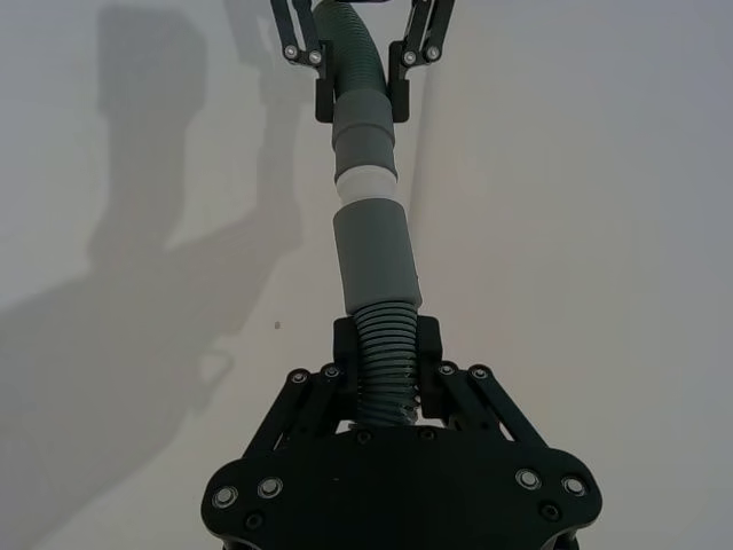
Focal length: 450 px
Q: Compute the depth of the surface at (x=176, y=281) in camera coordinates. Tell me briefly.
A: It's about 26 cm away.
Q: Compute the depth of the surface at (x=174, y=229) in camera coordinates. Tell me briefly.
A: It's about 26 cm away.
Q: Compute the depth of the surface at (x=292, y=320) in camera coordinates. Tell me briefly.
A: It's about 33 cm away.
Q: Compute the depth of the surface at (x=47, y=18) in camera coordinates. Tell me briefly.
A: It's about 21 cm away.
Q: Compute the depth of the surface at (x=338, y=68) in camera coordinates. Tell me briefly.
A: It's about 19 cm away.
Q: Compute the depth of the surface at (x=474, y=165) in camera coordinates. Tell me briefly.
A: It's about 44 cm away.
